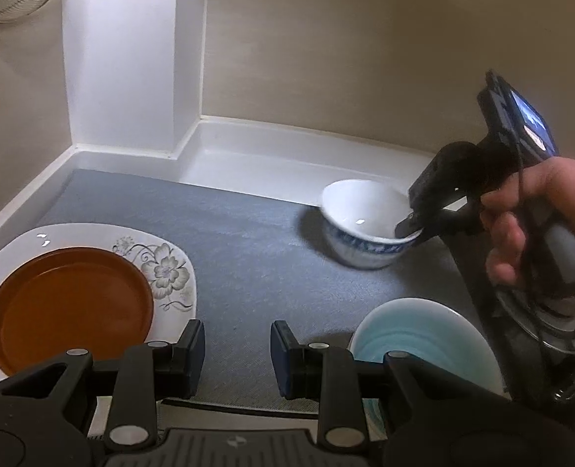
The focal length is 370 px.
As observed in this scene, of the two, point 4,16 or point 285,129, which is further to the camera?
point 285,129

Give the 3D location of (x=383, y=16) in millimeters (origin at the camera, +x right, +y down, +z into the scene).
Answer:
(154, -324, 474)

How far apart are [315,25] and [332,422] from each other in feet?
1.792

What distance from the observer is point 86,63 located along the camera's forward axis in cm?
37.4

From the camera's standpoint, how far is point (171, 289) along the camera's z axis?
0.301 metres

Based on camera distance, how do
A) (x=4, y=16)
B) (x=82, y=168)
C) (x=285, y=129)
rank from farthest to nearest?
(x=285, y=129) > (x=82, y=168) > (x=4, y=16)

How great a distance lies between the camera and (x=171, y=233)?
1.295 feet

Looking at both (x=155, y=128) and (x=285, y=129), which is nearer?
(x=155, y=128)

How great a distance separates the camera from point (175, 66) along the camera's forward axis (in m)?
0.396

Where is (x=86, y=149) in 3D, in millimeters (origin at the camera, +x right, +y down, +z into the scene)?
(-268, -115, 438)

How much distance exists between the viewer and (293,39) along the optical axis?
500 mm

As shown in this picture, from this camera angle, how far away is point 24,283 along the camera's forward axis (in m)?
0.275

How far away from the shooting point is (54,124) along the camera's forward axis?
38.1cm

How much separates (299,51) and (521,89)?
40.0cm

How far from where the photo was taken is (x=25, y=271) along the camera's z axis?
0.278 meters

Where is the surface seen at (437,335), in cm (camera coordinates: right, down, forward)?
(11.6, 7.6, 25.8)

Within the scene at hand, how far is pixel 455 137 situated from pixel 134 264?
1.795 ft

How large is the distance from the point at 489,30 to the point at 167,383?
0.646 meters

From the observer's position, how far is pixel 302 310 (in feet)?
1.133

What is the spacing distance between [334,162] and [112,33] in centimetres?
39.0

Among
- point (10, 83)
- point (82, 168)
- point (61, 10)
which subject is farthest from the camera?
point (82, 168)

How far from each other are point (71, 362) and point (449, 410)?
0.090 meters

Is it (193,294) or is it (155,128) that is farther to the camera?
(155,128)
